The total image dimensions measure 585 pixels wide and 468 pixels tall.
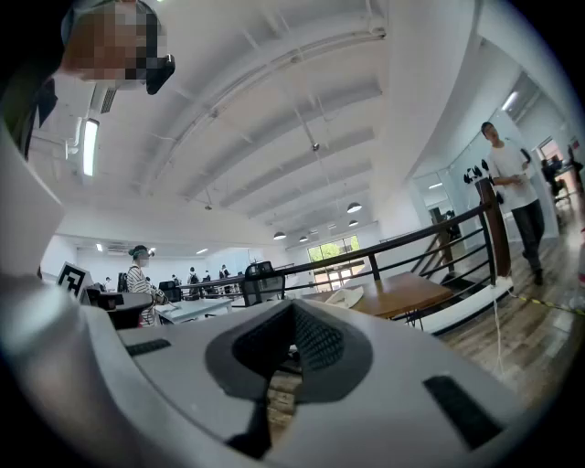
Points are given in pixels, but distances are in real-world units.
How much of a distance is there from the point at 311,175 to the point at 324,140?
4.276 feet

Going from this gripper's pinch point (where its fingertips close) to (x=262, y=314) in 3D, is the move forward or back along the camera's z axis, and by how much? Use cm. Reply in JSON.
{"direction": "back", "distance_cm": 2.8}

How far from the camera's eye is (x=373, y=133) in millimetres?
2954

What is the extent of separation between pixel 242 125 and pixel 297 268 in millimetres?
2717

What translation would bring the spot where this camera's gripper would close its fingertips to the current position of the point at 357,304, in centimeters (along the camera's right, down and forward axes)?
(38.1, 37.0, 58.1)

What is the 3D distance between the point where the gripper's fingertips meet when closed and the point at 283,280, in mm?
1356

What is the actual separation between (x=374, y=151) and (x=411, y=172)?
172.8cm

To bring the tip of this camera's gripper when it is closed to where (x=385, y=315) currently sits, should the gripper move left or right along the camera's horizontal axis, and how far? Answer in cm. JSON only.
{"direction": "right", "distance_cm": 42.3}

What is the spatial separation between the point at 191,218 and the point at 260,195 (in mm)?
2605

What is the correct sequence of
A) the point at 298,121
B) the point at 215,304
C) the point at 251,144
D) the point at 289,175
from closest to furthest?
the point at 215,304 < the point at 298,121 < the point at 251,144 < the point at 289,175

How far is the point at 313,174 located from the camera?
4249 millimetres

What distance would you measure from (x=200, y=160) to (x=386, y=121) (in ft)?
13.766

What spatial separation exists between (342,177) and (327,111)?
270.3 centimetres

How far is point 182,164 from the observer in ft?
8.027

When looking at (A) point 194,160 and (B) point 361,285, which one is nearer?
(B) point 361,285

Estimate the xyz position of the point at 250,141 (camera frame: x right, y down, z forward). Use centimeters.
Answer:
(-87.3, -189.3, 255.2)

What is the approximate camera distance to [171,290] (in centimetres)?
206.4

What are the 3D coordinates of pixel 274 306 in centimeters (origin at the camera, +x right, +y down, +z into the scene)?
(-1.3, 5.6, 9.3)

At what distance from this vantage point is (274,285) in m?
1.369

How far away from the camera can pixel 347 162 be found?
390.9cm

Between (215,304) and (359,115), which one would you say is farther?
(359,115)

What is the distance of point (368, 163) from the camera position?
4.117 metres

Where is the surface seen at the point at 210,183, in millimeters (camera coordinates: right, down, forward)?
(-2136, -1244, 3204)

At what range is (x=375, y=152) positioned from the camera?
11.567 feet

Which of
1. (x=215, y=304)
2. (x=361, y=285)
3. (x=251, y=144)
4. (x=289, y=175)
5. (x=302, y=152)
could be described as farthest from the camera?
(x=289, y=175)

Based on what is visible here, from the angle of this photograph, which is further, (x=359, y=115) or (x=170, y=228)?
(x=170, y=228)

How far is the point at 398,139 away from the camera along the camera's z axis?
6.743ft
